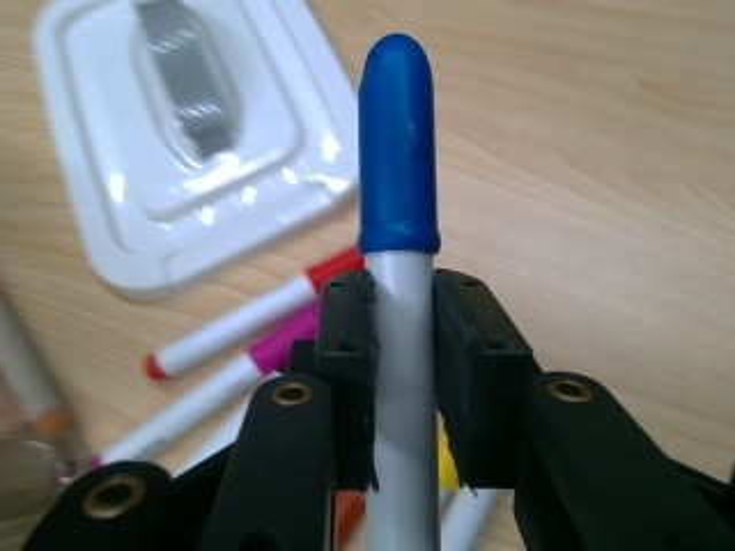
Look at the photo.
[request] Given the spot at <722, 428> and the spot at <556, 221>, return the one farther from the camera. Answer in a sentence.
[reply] The spot at <556, 221> is farther.
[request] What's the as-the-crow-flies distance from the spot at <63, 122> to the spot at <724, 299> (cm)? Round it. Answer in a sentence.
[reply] That's roughly 37 centimeters.
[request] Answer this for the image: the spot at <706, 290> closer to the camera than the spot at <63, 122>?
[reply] Yes.
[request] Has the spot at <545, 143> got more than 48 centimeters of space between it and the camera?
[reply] No.
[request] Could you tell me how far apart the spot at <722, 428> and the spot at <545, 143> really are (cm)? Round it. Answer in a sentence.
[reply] It comes to 15 centimeters.
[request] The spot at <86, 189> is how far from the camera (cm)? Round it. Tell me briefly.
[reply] Roughly 28 centimeters.
